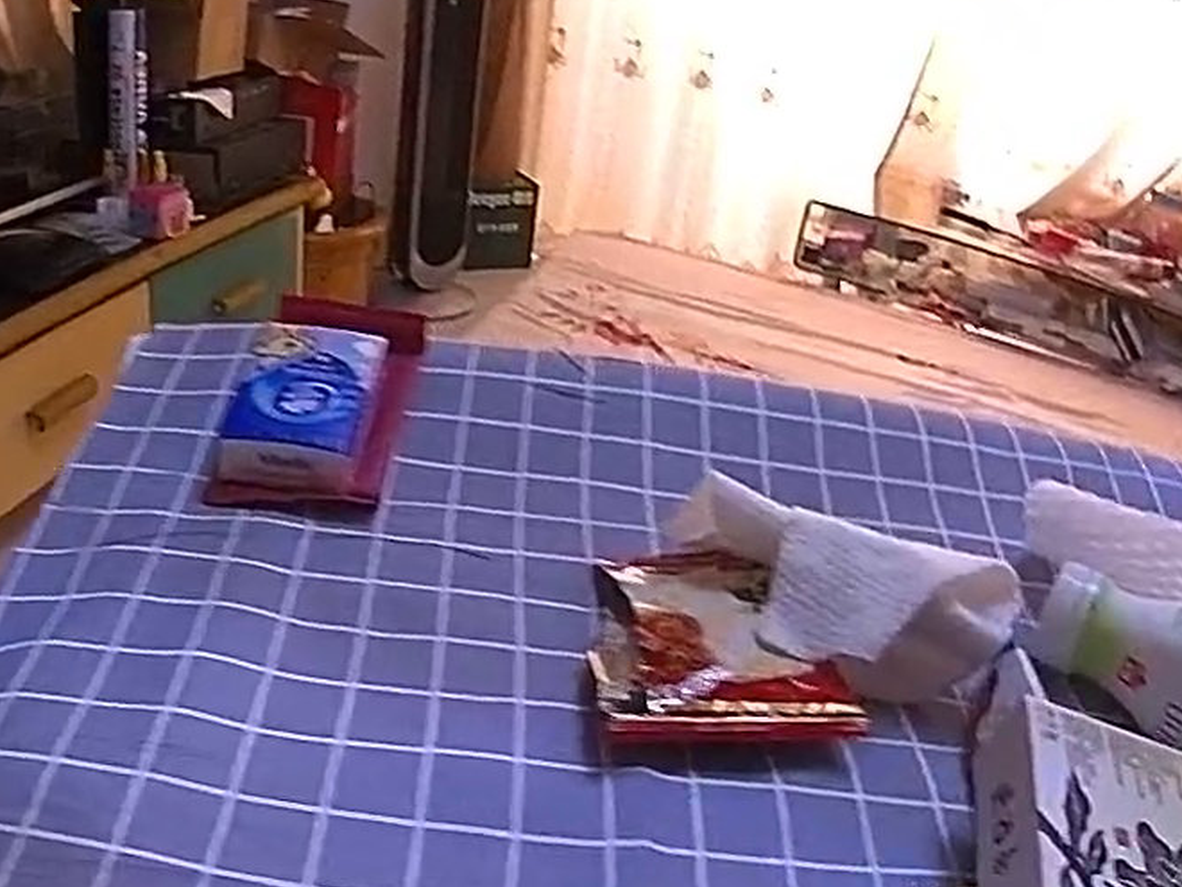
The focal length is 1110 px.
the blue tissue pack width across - 5.6 cm
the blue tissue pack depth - 41.6 cm
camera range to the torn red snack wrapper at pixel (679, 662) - 32.4 cm
